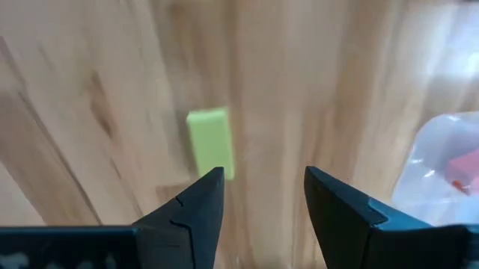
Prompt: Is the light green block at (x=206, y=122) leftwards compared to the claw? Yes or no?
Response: yes

